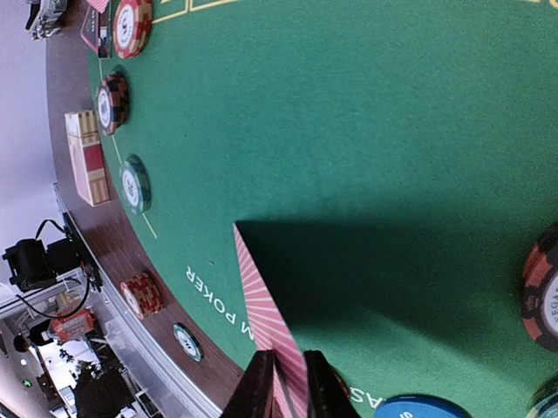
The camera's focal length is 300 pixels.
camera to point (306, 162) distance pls 9.9 cm
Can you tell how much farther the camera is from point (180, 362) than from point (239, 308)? 12.9 cm
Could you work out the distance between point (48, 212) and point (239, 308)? 70.0 cm
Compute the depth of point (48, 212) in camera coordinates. 57.5 cm
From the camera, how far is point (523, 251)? 6.1 cm
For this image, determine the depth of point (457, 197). 7.1 cm
